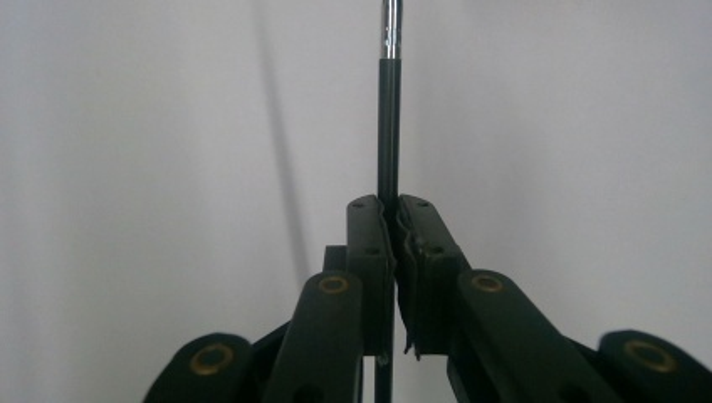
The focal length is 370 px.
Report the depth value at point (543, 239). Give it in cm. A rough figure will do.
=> Around 18 cm
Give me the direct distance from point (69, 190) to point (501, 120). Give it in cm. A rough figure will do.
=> Around 21 cm
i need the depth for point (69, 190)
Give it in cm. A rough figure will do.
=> Around 16 cm
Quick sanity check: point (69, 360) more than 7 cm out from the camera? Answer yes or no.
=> Yes
